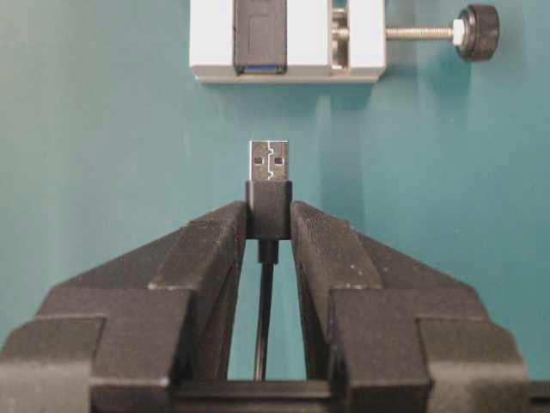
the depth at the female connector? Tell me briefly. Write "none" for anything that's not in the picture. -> Relative to the camera, the female connector sits at a depth of 170mm.
